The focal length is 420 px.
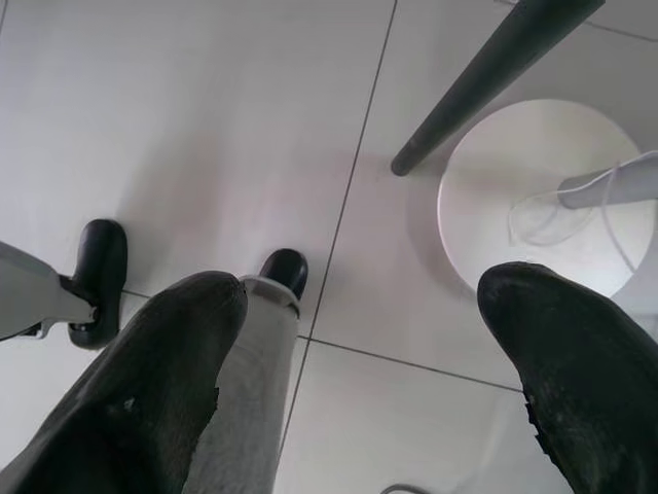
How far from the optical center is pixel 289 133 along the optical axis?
2.091 ft

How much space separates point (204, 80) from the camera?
2.092ft

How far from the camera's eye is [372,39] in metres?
0.648

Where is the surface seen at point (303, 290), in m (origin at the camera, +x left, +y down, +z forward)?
(0.039, 0.073, 0.629)

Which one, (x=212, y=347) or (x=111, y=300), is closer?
(x=212, y=347)

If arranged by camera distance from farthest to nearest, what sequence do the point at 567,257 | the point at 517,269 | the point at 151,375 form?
the point at 567,257 → the point at 517,269 → the point at 151,375

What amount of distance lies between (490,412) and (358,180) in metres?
0.423

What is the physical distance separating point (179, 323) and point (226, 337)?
2.2 cm

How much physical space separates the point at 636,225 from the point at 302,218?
0.478 meters

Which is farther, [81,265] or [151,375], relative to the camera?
[81,265]

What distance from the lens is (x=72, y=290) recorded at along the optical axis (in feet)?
1.850

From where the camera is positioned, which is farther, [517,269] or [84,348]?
[84,348]

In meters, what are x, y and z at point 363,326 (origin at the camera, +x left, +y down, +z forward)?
(-0.052, 0.129, 0.637)

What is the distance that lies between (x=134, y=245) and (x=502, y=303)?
2.042 feet

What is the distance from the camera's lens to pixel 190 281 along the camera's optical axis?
90mm

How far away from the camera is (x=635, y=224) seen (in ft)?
1.916

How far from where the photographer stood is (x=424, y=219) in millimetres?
638

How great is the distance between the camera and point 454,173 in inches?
23.63

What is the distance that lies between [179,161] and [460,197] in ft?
1.383

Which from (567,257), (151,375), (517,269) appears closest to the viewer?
(151,375)

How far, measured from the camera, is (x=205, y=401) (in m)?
0.081

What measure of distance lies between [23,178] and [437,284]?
2.120ft

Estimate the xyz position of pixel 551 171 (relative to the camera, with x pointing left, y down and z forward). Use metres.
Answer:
(-0.320, -0.103, 0.595)
